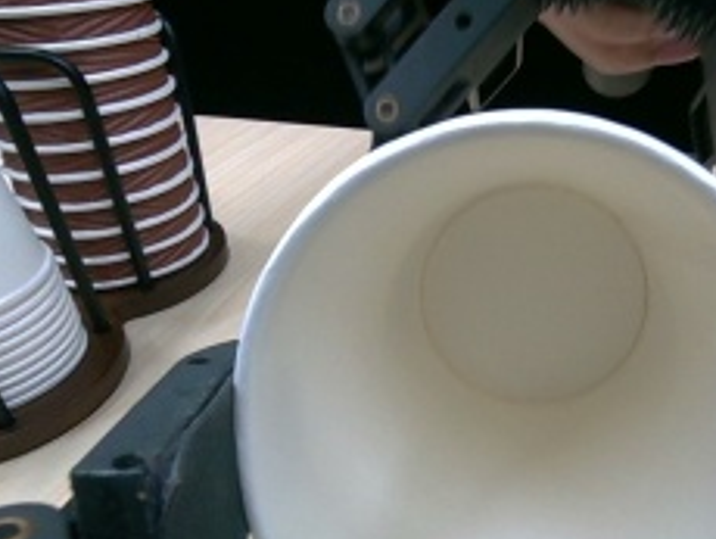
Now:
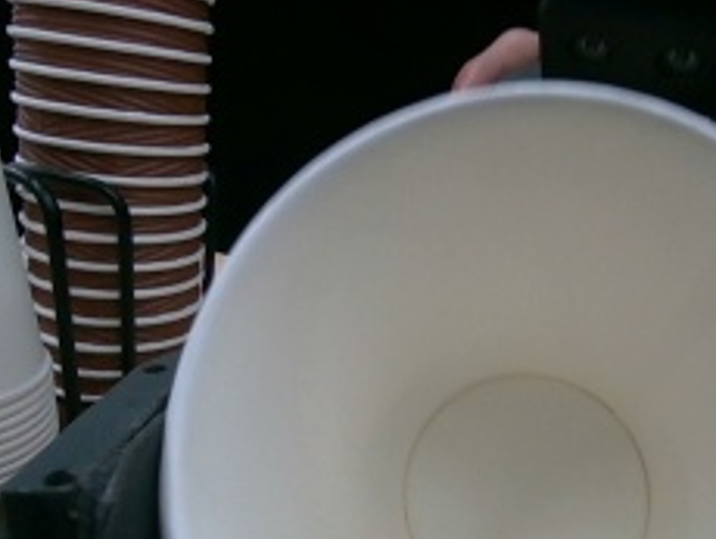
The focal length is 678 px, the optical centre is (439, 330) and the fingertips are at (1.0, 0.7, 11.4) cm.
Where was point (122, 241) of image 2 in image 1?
[89, 117]
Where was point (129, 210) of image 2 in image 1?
[85, 79]
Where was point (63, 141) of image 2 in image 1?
out of view
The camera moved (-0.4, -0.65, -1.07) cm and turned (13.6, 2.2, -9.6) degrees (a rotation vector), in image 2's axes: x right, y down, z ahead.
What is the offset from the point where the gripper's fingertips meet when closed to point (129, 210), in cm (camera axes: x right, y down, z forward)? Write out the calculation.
In image 1: (85, 79)
Lens distortion: small
Without the rotation = (85, 79) rotated by (-13.6, -2.2, 9.6) degrees = (108, 193)
Shift in x = 108 - 129 = -21 px
Pixels from centre = 108 - 439 = -331 px
Depth = (focal length × move right - pixels from centre × move ahead) / shift = (678 × (-0.4) - (-331) × (-1.07)) / (-21) = (-271.2 - 354.17) / (-21) = -625.37 / (-21) = 29.8 cm
Right of the camera = (x - centre x) × depth / focal length = (129 - 439) × 29.8 / 678 = -13.6 cm
Down from the camera = (y - centre y) × depth / focal length = (210 - 330) × 29.8 / 678 = -5.3 cm
Offset = (right, down, depth) - fingertips = (-13.6, -5.3, 29.8) - (1.0, 0.7, 11.4) = (-14.6, -6.0, 18.4) cm
Would the fingertips close on that exact spot? no
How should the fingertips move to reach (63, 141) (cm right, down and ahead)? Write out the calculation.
In image 1: out of view, so can't triangulate
Estimated depth ≈ 29.0 cm
Right of the camera ≈ -16.2 cm
Down from the camera ≈ -8.2 cm
Offset = (right, down, depth) - fingertips = (-16.2, -8.2, 29.0) - (1.0, 0.7, 11.4) = (-17.2, -8.9, 17.6) cm
Would the fingertips close on that exact spot? no
